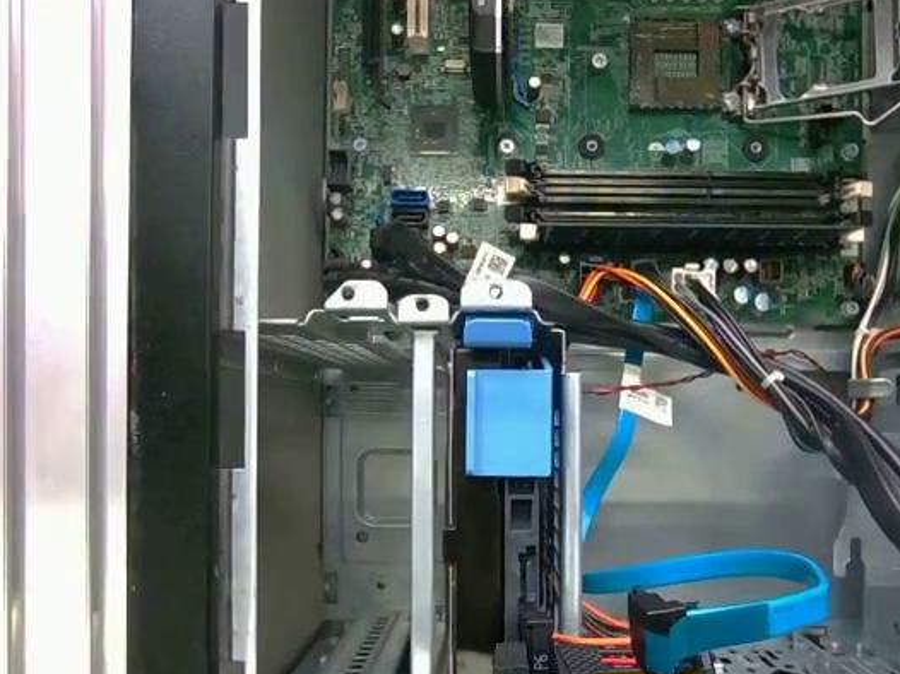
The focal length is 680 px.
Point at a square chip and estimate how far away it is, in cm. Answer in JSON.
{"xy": [676, 72], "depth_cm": 30.7}
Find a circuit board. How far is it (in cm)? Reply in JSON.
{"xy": [409, 127], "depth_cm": 30.6}
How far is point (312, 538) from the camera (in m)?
0.294
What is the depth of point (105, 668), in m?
0.323
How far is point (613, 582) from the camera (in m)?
0.196
